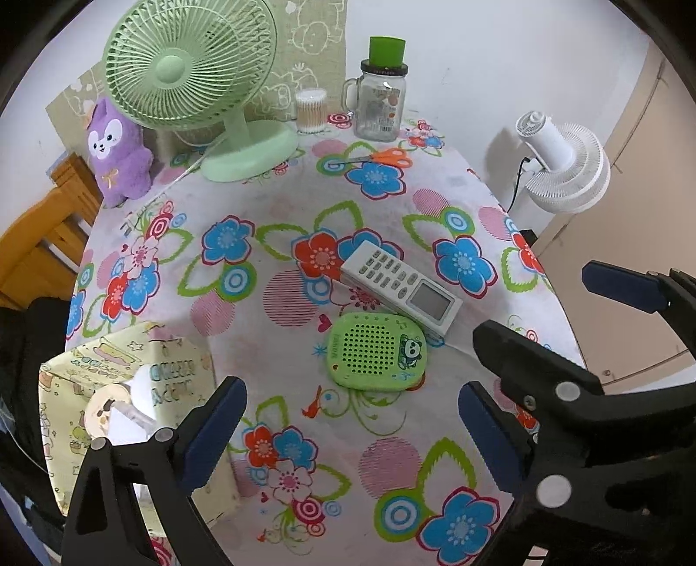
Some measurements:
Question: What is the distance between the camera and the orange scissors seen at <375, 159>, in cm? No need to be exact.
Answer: 37 centimetres

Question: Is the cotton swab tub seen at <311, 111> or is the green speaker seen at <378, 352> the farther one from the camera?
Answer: the cotton swab tub

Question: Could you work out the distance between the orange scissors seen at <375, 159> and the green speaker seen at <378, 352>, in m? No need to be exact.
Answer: 0.30 metres

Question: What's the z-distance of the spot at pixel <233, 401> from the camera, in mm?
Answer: 97 millimetres

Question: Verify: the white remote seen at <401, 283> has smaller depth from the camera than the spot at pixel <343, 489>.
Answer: no

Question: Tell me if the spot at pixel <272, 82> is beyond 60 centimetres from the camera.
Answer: no

